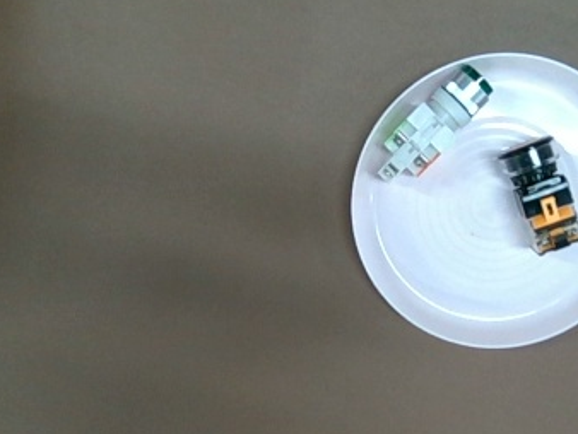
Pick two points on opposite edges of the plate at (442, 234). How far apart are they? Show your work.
Real size ≈ 18.5 cm
Edge pixels: (500, 53), (500, 347)
Apparent size = 347 − 53 = 294 px
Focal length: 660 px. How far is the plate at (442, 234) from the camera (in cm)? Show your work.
Depth = focal length × real size / apparent size = 660 × 18.5 / 294 = 41.5 cm
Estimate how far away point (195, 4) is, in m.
0.418
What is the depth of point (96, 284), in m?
0.472
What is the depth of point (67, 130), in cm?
44.7
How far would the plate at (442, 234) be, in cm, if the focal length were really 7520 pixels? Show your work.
Depth = focal length × real size / apparent size = 7520 × 18.5 / 294 = 473.2 cm
